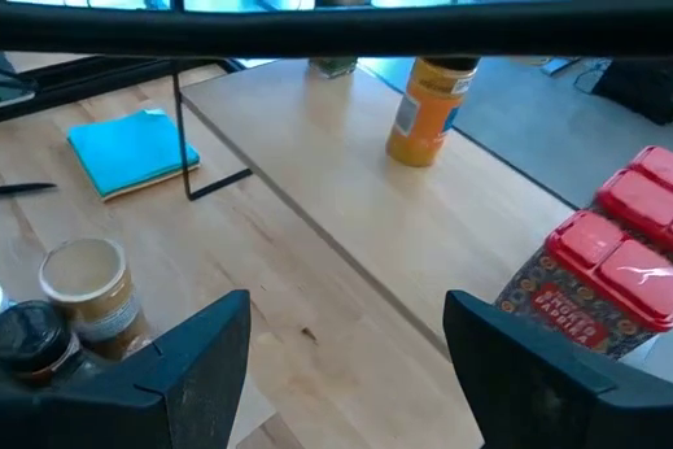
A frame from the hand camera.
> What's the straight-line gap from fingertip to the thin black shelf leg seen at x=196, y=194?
43.9 centimetres from the fingertips.
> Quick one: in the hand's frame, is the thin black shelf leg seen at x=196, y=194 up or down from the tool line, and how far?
The gripper should go 7.8 centimetres down.
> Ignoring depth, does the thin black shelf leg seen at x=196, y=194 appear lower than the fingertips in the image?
No.
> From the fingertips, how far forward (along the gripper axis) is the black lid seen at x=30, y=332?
13.7 centimetres in the pointing direction.
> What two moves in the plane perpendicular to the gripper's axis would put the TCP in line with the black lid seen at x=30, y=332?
Go 19.4 centimetres left and 10.0 centimetres down.
